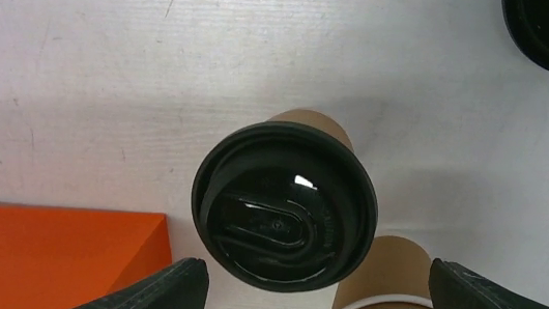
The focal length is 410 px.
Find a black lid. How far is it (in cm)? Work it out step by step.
Location: (285, 200)
Edges: (193, 206), (376, 206)
Apparent size = 376 - 193 = 183 px
Actual size ~ 8.5 cm
Depth = focal length * actual size / apparent size = 410 * 8.5 / 183 = 19.0 cm
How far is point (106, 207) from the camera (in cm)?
31.1
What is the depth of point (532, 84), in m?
0.246
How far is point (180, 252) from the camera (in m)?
0.323
